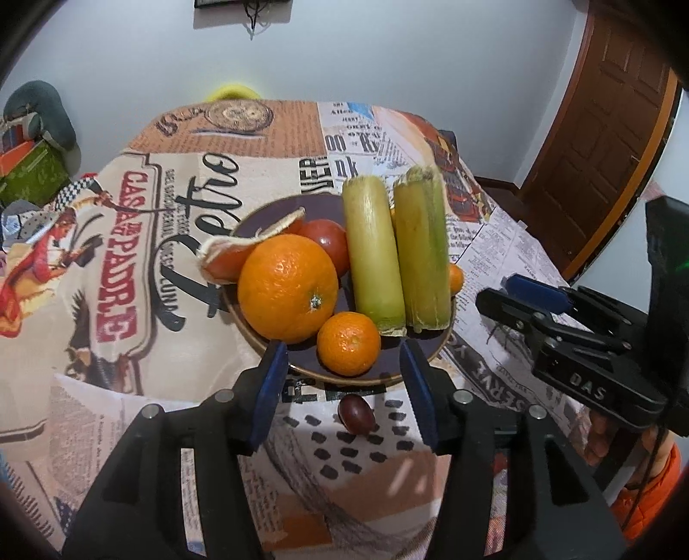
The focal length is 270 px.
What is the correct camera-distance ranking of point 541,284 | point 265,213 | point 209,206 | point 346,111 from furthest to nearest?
point 346,111
point 209,206
point 265,213
point 541,284

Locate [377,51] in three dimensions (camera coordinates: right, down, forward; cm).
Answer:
(14.8, -105.7, 89.3)

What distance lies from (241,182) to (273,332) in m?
0.237

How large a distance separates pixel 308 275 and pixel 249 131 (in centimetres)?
36.7

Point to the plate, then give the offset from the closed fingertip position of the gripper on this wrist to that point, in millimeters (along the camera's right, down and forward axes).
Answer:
[389,374], offset (28, 27, 29)

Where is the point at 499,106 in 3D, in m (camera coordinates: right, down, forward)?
(0.997, -1.107, 1.232)

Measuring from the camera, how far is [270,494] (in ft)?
0.363

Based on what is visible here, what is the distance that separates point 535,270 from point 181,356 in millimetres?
392

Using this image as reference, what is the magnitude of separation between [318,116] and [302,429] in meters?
0.499

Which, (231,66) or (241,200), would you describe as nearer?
(241,200)

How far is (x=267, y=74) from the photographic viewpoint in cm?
87.6

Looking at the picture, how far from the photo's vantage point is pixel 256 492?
11.0cm

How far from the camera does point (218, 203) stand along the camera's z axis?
0.267 metres

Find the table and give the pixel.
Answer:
(129, 409)

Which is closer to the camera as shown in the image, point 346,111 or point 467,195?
point 467,195

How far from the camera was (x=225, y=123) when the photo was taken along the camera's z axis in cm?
36.1

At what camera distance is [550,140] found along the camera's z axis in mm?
1342

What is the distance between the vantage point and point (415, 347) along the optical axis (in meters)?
0.110

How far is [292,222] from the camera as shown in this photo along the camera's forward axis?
7.23 inches
